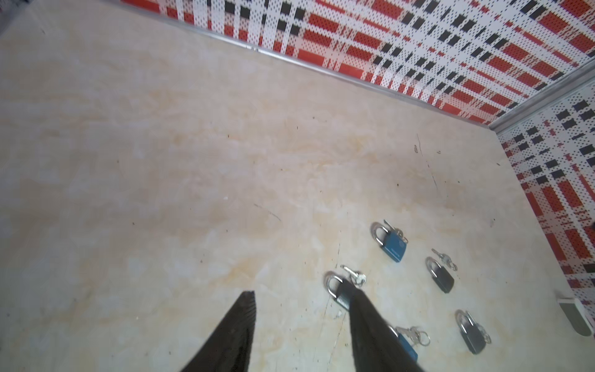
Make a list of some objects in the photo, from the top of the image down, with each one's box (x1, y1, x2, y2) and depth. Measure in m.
1. blue padlock: [371, 220, 408, 262], 0.354 m
2. black padlock: [425, 257, 454, 293], 0.369 m
3. silver key: [341, 265, 366, 287], 0.323 m
4. black padlock: [456, 310, 491, 355], 0.340 m
5. silver key: [394, 326, 431, 346], 0.318 m

